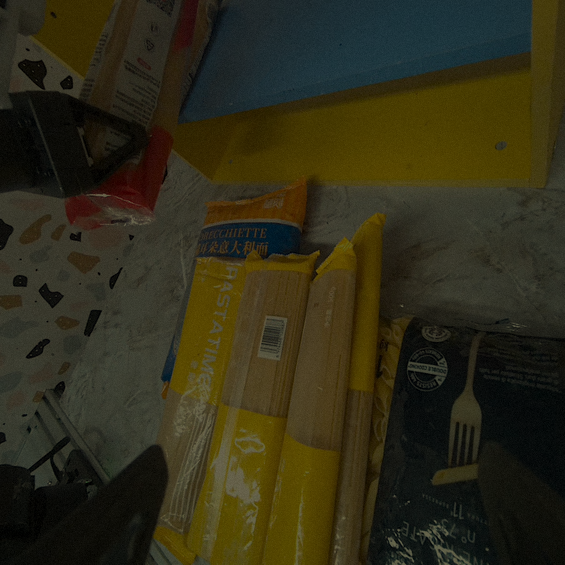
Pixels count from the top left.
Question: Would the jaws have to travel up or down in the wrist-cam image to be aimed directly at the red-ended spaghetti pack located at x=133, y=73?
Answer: up

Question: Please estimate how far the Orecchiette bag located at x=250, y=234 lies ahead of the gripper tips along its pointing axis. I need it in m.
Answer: 0.313 metres

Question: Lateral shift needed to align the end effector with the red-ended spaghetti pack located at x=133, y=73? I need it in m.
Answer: left: 0.172 metres

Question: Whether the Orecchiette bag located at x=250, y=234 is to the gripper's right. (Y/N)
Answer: N

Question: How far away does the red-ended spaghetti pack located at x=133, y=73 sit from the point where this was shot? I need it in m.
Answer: 0.293 metres

